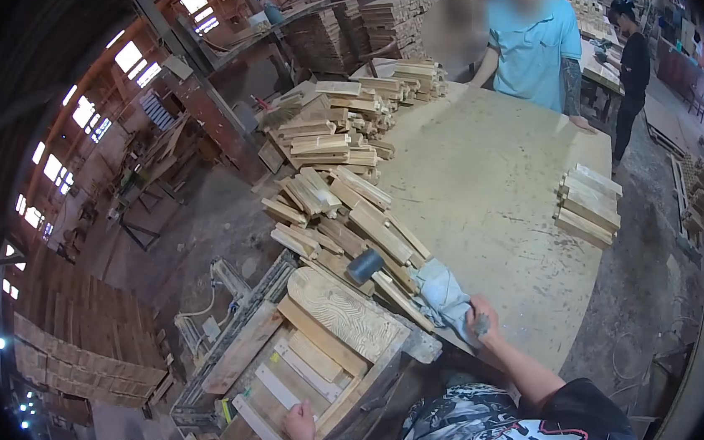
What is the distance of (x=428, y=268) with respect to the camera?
0.67m

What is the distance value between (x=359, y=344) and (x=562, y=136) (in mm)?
1101

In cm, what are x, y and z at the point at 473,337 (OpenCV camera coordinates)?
(28.9, 28.2, 52.1)

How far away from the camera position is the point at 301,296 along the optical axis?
2.505 feet

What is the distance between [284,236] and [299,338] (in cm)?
35.5

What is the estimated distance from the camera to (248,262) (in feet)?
6.78

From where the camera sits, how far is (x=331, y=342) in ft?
2.33

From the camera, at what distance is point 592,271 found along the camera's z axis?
1.658ft

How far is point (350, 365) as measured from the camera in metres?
0.66

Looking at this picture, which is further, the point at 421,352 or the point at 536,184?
the point at 536,184

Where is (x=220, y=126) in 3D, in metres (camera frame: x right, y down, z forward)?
(-1.147, -0.811, 1.918)

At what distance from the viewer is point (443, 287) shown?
621 mm

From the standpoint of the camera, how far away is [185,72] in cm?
134.8

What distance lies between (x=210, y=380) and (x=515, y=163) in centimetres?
139.5

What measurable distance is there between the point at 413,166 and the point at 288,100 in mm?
1519

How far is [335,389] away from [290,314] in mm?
287

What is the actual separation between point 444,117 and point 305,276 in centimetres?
86.6

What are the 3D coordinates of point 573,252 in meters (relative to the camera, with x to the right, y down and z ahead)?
(0.670, 0.099, 0.559)

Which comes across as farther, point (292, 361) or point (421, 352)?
point (292, 361)

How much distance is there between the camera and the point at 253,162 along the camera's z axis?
7.583 ft
